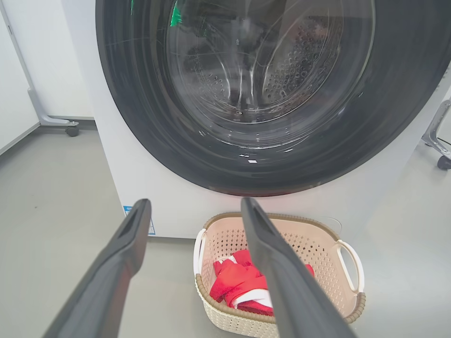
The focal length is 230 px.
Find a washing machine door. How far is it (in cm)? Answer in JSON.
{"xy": [155, 118], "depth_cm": 37.1}
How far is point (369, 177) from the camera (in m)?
0.416
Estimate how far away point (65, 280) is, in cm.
51.5
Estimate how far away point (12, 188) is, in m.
0.782
